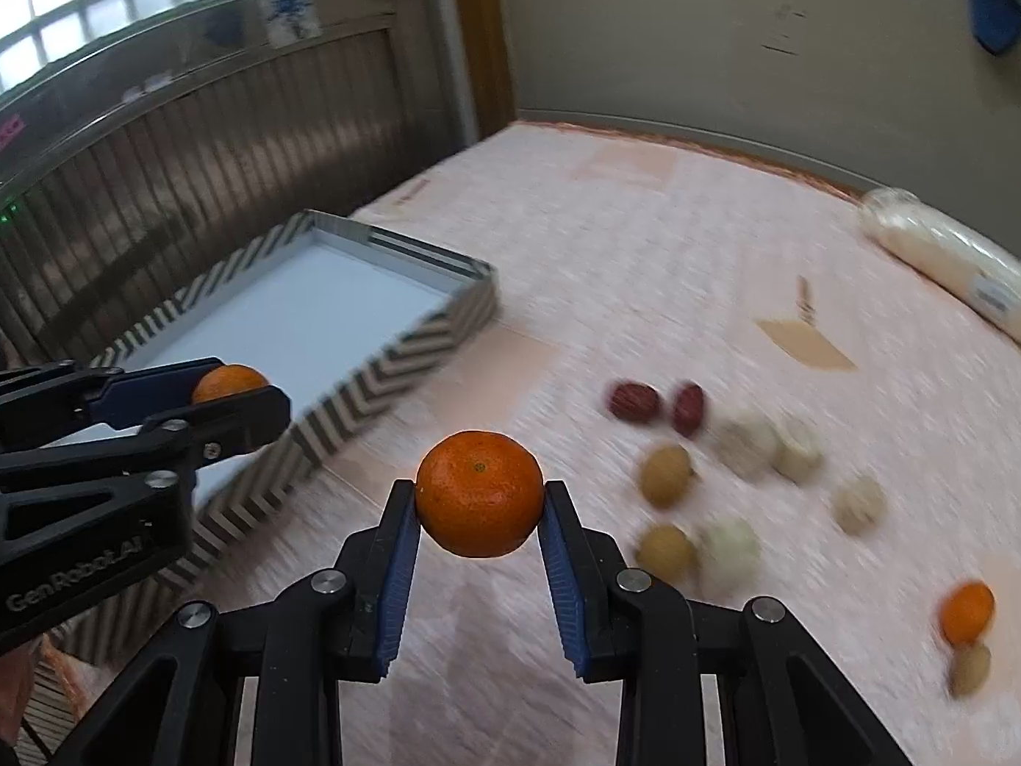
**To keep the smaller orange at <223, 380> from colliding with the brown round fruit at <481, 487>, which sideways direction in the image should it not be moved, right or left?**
Right.

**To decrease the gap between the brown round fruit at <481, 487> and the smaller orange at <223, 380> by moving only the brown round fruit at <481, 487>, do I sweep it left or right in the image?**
Left.

